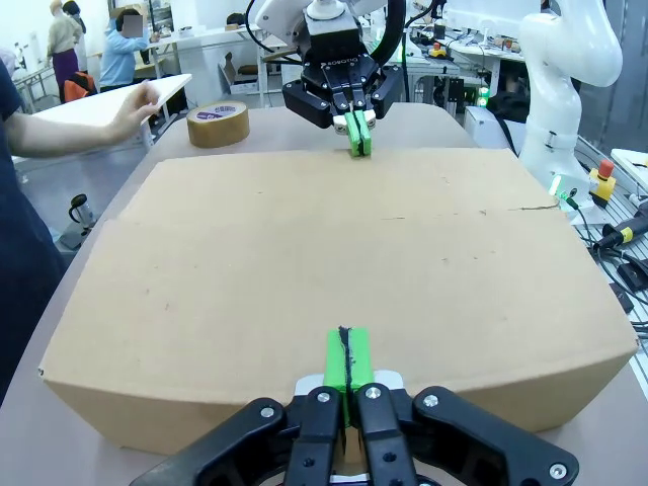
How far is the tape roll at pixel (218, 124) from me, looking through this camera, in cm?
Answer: about 58.3cm
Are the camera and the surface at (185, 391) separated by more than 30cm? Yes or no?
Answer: no
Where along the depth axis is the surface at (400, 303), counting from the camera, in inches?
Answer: about 7.3in
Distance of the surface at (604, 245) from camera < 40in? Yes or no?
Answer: yes
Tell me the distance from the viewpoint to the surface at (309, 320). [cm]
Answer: about 18.0cm
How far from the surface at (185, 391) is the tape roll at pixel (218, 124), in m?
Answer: about 0.525m
